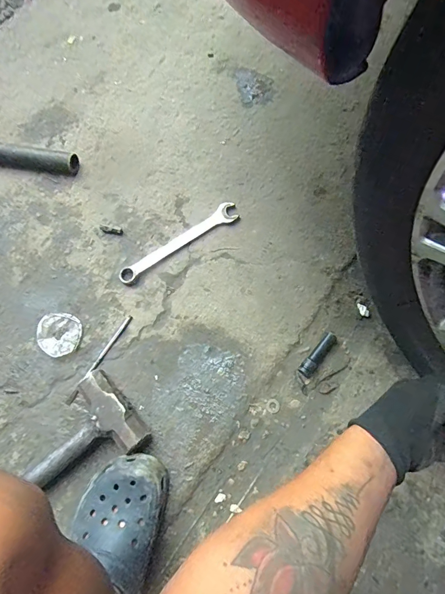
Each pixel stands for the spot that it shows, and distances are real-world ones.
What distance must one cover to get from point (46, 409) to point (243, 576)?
17.44 inches

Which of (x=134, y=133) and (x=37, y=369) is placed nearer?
(x=37, y=369)

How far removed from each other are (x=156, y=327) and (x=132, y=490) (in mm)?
232

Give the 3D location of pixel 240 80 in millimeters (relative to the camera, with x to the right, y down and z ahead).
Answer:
(35, -416, 692)

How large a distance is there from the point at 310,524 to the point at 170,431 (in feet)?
1.06

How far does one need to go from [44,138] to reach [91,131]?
94mm

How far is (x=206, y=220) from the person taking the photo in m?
0.62

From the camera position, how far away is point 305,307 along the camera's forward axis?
571 mm

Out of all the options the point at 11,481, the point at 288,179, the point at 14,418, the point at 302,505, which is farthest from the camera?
the point at 288,179

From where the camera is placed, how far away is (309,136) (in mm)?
647

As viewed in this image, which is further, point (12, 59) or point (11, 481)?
point (12, 59)

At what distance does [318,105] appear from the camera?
65.2 cm

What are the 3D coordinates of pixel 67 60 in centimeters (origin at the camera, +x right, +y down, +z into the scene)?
(-31.6, -48.1, 73.1)

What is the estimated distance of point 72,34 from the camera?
74.3 centimetres

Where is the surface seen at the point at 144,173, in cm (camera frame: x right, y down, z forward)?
(-14.3, -22.4, 65.3)

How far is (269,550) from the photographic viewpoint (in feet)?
0.76

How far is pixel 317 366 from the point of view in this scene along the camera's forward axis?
550mm

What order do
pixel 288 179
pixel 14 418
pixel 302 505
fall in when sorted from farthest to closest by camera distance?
pixel 288 179 → pixel 14 418 → pixel 302 505

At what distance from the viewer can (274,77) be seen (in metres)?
0.69

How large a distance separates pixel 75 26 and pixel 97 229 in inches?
18.31

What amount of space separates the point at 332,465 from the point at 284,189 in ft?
1.55

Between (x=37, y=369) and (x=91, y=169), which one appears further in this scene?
(x=91, y=169)

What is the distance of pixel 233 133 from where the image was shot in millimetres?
658
